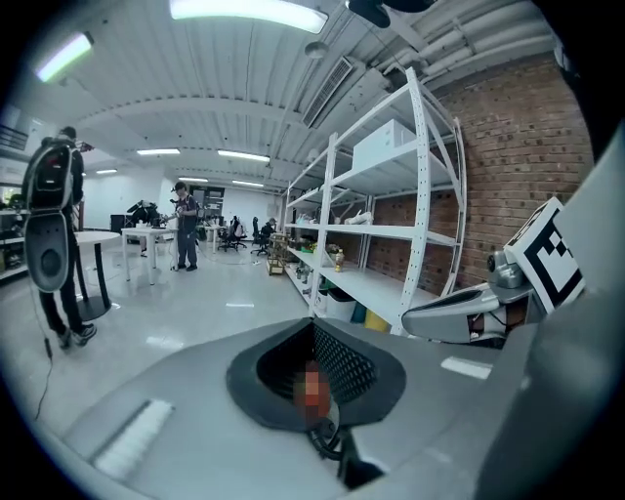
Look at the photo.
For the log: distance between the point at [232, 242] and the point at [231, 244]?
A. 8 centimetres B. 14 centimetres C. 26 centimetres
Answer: A. 8 centimetres
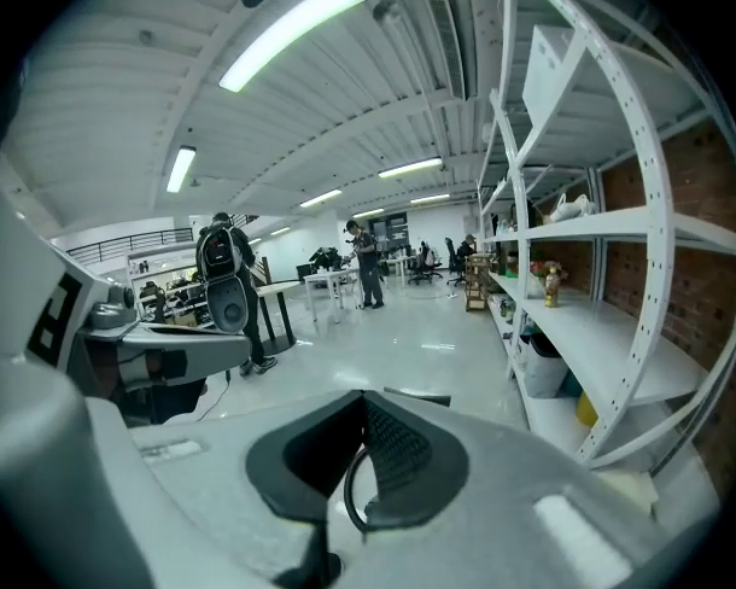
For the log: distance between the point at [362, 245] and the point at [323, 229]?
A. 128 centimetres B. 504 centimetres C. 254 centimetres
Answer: C. 254 centimetres
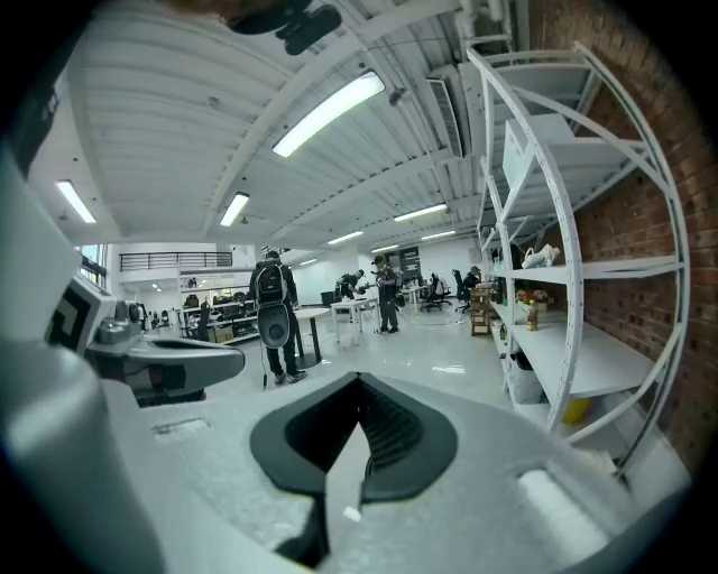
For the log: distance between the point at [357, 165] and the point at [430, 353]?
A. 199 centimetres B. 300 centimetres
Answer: B. 300 centimetres
